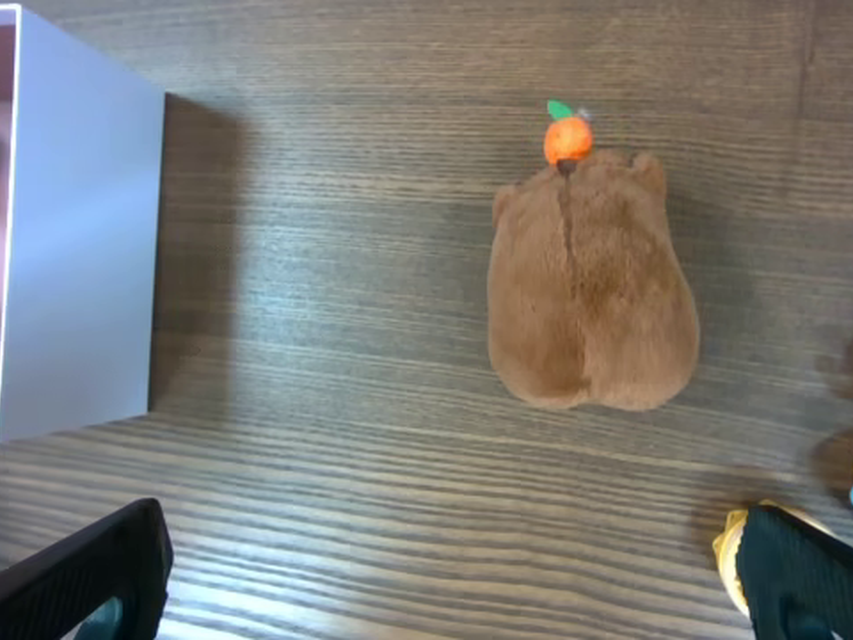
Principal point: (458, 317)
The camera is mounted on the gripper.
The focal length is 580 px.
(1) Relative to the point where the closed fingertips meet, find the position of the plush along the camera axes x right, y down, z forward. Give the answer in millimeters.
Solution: 47, -37, 108
